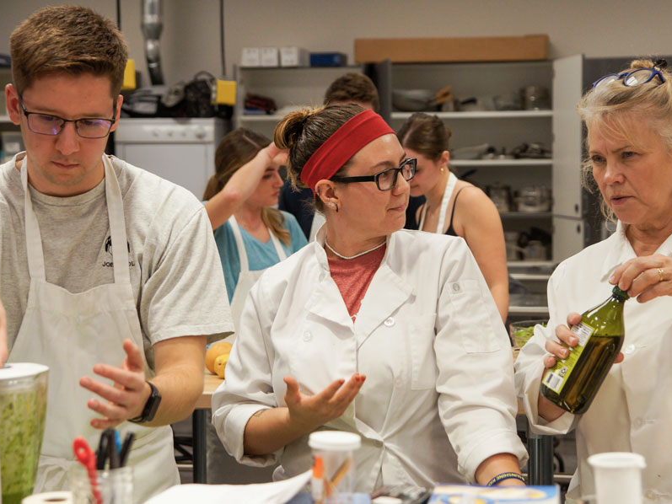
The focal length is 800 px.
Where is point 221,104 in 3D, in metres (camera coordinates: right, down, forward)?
(-0.99, -1.28, 6.94)

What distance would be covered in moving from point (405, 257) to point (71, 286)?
0.75 metres

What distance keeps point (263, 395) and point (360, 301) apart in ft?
1.02

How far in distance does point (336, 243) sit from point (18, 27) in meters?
0.85

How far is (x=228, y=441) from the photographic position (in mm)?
1820

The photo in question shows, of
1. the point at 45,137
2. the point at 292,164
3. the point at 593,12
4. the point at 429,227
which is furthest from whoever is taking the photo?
the point at 593,12

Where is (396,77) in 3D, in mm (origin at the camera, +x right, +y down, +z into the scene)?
(570, -1635, 7525)

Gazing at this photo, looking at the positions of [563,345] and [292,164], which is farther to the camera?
[292,164]

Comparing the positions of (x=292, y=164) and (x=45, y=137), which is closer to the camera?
(x=45, y=137)

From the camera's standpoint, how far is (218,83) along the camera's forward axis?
660 centimetres

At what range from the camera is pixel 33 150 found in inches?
65.2

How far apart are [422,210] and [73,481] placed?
8.45ft

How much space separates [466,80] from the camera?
7.48m

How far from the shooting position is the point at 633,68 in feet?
6.10

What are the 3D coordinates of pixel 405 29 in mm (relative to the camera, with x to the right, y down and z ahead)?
(659, -2116, 7629)

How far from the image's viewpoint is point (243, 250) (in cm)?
341

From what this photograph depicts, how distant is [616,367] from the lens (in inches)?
69.1

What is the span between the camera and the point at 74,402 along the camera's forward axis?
1.75 meters

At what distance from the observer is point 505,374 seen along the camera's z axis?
5.65 ft

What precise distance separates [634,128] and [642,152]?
56mm

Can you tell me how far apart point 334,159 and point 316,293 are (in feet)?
1.06

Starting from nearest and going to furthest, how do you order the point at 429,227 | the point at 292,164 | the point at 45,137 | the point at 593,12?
the point at 45,137
the point at 292,164
the point at 429,227
the point at 593,12

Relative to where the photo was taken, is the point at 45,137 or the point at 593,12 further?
the point at 593,12
